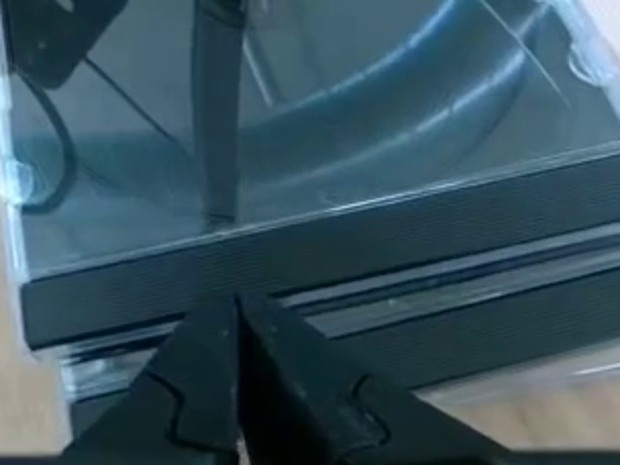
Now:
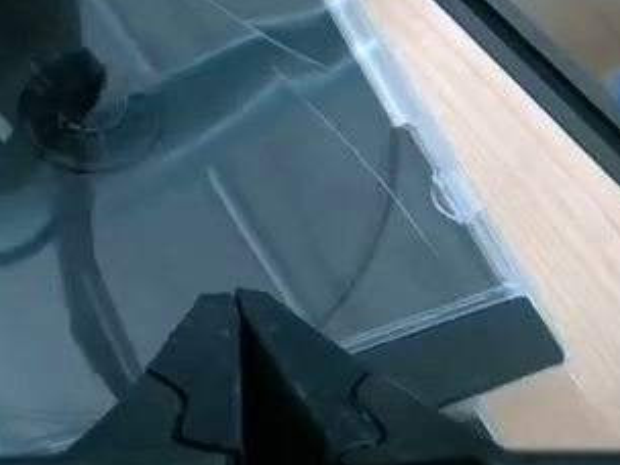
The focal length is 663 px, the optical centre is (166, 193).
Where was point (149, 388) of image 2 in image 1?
on the gripper
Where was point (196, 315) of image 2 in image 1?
on the gripper
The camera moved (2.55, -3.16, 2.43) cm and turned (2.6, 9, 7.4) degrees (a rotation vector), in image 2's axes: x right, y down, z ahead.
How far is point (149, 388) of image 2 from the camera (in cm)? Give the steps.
In image 1: it moves with the camera, so can't triangulate
Depth by eye ≈ 7.1 cm
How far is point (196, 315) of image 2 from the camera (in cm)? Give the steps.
In image 1: it moves with the camera, so can't triangulate
Depth by eye ≈ 9.4 cm
